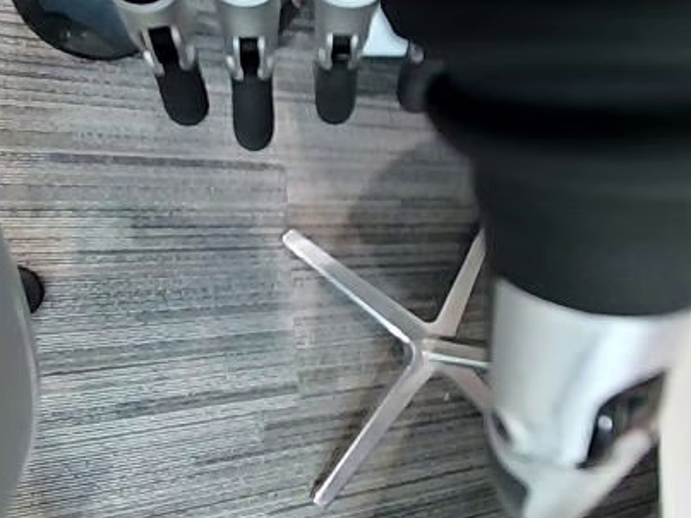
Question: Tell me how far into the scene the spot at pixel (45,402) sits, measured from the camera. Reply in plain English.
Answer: From where the picture was taken, the spot at pixel (45,402) is about 52.3 centimeters away.

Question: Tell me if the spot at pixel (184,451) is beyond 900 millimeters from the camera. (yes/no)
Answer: No

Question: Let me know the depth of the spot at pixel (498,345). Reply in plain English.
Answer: Relative to the camera, the spot at pixel (498,345) sits at a depth of 8.1 centimeters.

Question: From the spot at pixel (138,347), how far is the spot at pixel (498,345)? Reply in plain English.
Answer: The spot at pixel (498,345) lies at a distance from the spot at pixel (138,347) of about 56.1 centimeters.

